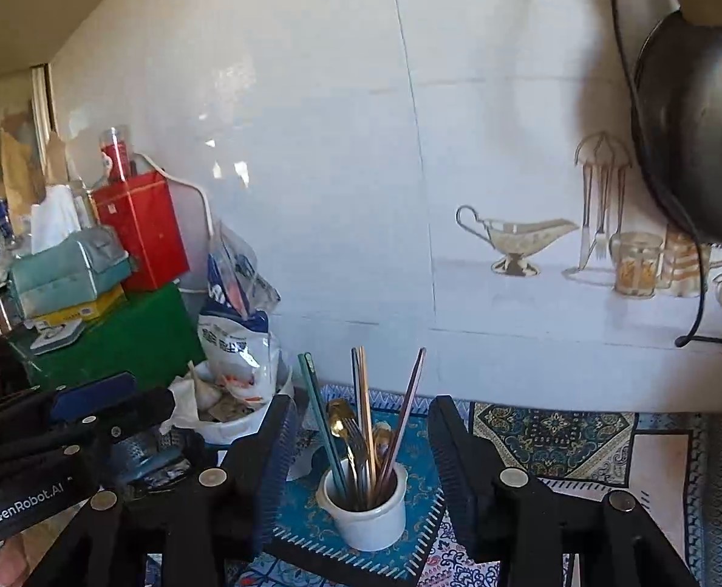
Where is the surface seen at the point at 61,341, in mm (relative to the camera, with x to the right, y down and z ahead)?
(-424, 61, 402)

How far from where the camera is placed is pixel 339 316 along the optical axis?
53.4 centimetres

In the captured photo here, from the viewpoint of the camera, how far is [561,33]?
0.26 m

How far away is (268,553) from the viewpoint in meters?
0.37

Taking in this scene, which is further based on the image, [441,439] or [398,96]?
[398,96]

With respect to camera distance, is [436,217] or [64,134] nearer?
[436,217]

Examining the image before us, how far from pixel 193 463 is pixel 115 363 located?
0.19 m

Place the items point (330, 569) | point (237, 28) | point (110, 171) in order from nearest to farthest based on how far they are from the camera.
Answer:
point (330, 569) → point (237, 28) → point (110, 171)

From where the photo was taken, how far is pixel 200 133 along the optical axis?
1.612 feet

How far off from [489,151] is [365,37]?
0.609ft

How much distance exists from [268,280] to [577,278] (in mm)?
427

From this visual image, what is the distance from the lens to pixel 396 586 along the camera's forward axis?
1.044 ft

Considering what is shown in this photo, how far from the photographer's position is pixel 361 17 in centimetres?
33.5

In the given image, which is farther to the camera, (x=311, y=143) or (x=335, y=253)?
(x=335, y=253)

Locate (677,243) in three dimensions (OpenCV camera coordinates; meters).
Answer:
(0.344, -0.060, 0.296)

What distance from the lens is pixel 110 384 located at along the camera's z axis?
6.37 inches

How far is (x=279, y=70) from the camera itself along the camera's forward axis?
40.2 centimetres

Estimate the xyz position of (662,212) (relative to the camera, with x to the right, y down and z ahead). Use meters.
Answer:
(0.316, -0.090, 0.292)

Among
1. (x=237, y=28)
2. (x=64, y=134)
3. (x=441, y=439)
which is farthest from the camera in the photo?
(x=64, y=134)

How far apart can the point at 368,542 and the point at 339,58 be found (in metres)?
0.55

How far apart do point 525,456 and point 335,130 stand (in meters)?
0.49

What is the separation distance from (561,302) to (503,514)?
0.39 m

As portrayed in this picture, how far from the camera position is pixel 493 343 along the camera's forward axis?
449 millimetres
